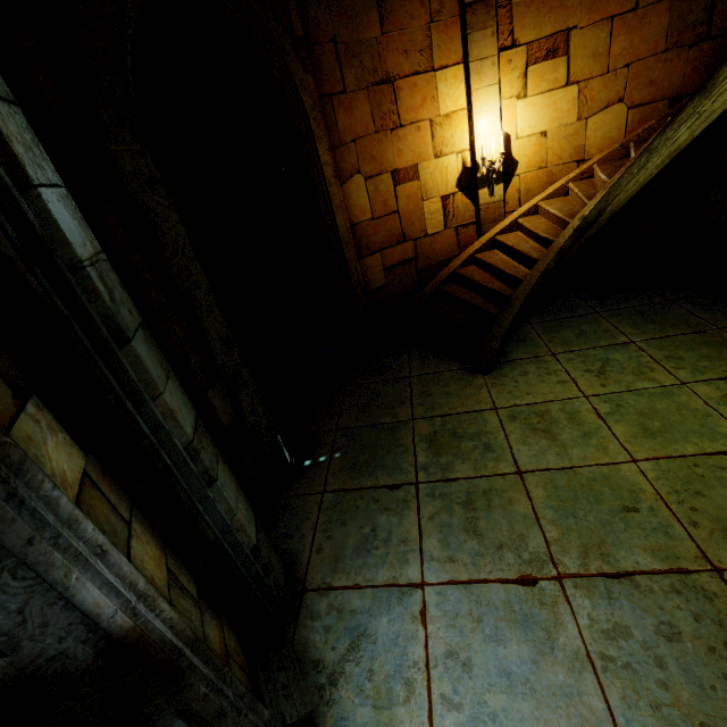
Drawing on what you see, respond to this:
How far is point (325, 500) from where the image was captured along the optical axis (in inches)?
167

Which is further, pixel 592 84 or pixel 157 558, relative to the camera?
pixel 592 84

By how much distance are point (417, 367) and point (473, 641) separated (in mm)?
4043

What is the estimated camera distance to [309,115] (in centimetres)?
518

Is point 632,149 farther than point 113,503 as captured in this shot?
Yes

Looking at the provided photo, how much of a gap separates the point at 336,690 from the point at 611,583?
2268 mm

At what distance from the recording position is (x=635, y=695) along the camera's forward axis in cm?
231

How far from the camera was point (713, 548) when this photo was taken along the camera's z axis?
9.54ft

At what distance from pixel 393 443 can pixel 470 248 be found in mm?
4597

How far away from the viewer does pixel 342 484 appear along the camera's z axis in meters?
4.39

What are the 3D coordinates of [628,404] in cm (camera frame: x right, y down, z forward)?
(322, 50, 441)

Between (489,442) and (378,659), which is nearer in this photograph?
(378,659)

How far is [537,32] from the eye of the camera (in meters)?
5.86

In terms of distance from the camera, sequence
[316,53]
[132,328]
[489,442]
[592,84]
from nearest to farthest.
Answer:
1. [132,328]
2. [489,442]
3. [316,53]
4. [592,84]

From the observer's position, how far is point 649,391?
452 centimetres

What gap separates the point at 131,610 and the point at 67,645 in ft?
0.73

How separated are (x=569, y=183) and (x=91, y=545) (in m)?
7.94

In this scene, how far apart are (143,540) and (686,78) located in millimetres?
8810

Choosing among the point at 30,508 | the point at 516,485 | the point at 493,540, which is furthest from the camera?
the point at 516,485

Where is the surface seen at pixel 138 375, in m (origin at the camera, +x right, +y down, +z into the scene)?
(-1.26, 0.07, 2.03)

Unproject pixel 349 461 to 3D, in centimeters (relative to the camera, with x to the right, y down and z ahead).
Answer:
(-18, 127, 469)

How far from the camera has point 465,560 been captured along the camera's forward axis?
3.28 meters

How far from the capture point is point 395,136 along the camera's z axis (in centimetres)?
633
